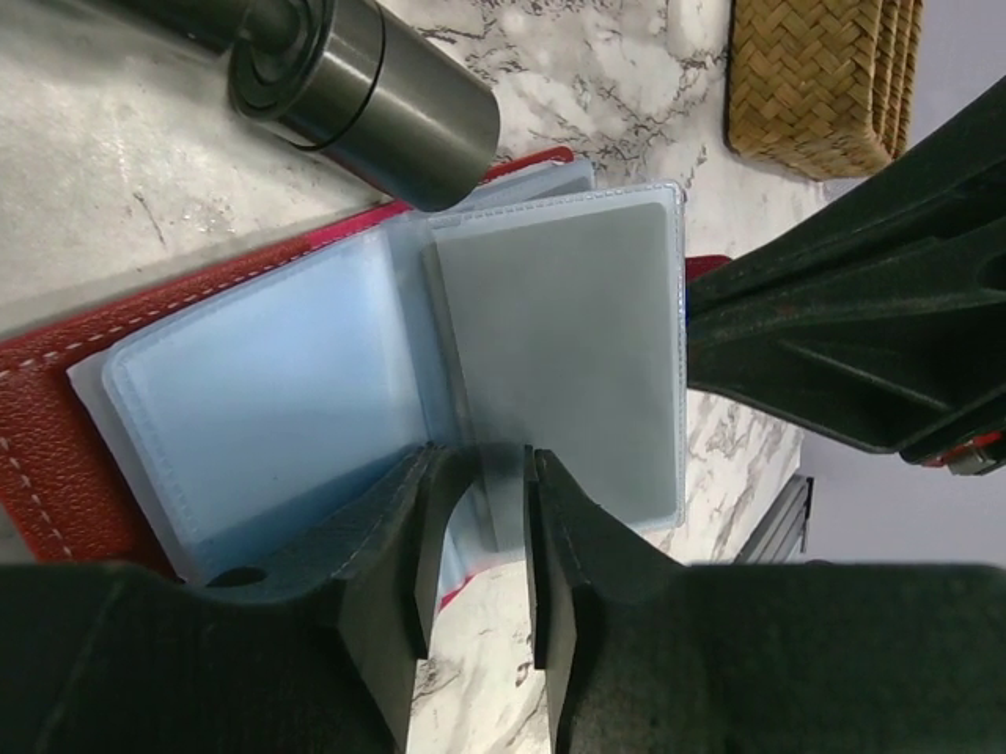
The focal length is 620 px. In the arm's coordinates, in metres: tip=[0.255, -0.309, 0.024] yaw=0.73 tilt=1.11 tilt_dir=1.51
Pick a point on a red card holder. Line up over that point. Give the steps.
Red card holder: pixel (68, 501)
Where the gripper would land: (474, 461)
Gap right in the picture ≈ -0.082 m
Gap up in the picture ≈ 0.015 m, ignoring height (the point only appears below the landing spot because of the viewpoint)
Picture right, in the arm's axes = (cos(yaw), sin(yaw)) = (cos(0.73), sin(0.73)) = (0.745, 0.667)
Picture up, in the arm's axes = (-sin(yaw), cos(yaw)) = (-0.667, 0.745)
Move = gap right × picture right + gap up × picture up = -0.082 × (0.745, 0.667) + 0.015 × (-0.667, 0.745) = (-0.071, -0.044) m
Target = tip + move = (0.255, -0.309) + (-0.071, -0.044) = (0.184, -0.353) m
Length of the move = √((-0.071)² + (-0.044)²) = 0.084 m
Lined up to begin with (within 0.02 m)? 0.084 ≥ 0.02, so no
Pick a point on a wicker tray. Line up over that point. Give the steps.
Wicker tray: pixel (822, 69)
Where the gripper would land: (474, 461)
Gap right in the picture ≈ 0.211 m
Gap up in the picture ≈ 0.133 m
Picture right, in the arm's axes = (cos(yaw), sin(yaw)) = (cos(0.73), sin(0.73)) = (0.745, 0.667)
Picture up, in the arm's axes = (-sin(yaw), cos(yaw)) = (-0.667, 0.745)
Move = gap right × picture right + gap up × picture up = 0.211 × (0.745, 0.667) + 0.133 × (-0.667, 0.745) = (0.068, 0.240) m
Target = tip + move = (0.255, -0.309) + (0.068, 0.240) = (0.323, -0.069) m
Length of the move = √(0.068² + 0.240²) = 0.249 m
Lined up to begin with (within 0.02 m)? 0.249 ≥ 0.02, so no
